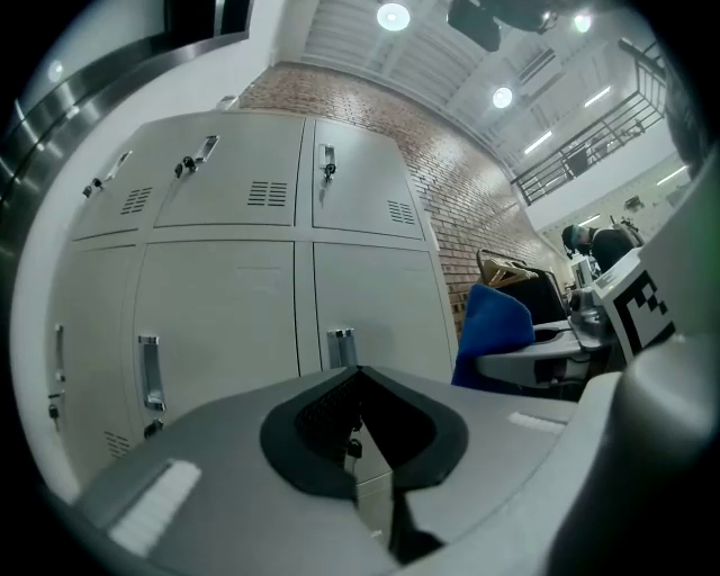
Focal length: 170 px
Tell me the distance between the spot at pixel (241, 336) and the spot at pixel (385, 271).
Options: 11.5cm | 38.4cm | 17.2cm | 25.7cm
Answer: 25.7cm
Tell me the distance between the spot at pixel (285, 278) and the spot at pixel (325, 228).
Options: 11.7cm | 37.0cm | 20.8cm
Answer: 11.7cm
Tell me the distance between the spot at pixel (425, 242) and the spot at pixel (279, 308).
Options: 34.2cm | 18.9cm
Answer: 34.2cm
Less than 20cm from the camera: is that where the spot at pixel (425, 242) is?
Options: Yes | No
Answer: No
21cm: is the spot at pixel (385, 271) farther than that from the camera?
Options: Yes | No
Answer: Yes
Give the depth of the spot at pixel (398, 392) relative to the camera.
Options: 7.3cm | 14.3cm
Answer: 7.3cm
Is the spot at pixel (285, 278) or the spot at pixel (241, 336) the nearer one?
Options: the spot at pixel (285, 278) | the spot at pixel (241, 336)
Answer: the spot at pixel (241, 336)
